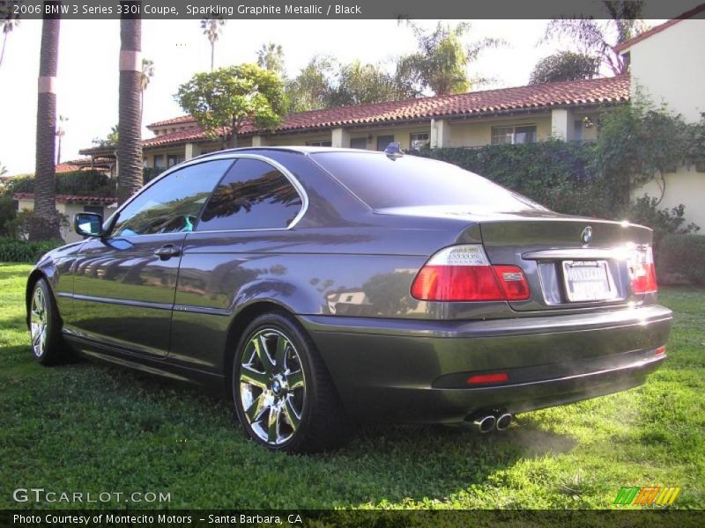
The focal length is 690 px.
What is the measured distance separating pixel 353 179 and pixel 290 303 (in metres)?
0.75

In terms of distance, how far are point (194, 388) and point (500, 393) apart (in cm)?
192

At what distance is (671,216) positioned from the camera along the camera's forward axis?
1603cm

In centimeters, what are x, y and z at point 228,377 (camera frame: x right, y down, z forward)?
(-66, 61, 368)

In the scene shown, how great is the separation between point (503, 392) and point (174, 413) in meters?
2.04

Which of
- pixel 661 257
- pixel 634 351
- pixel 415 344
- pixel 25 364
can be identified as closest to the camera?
pixel 415 344

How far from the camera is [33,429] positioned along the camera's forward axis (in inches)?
142

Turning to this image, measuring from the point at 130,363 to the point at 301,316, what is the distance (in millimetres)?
1738

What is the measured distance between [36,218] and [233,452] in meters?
17.7

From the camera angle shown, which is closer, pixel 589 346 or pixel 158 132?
pixel 589 346

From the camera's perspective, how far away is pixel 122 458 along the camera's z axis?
322cm

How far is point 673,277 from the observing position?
14.1 metres

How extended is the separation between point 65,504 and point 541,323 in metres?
2.08

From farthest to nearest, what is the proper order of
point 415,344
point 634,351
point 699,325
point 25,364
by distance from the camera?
point 699,325, point 25,364, point 634,351, point 415,344

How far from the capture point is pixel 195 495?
2.83 meters

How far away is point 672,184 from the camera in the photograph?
53.7 ft

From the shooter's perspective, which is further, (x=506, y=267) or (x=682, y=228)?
(x=682, y=228)

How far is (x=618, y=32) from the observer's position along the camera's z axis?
3014 cm

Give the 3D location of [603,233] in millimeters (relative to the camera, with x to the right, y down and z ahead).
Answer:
(1221, -148, 3365)

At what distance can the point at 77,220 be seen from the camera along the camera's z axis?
16.7 ft

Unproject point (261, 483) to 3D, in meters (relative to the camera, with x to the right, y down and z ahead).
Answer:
(-0.39, 0.93, 2.93)

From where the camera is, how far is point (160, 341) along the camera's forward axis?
13.4 ft

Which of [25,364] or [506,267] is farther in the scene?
[25,364]
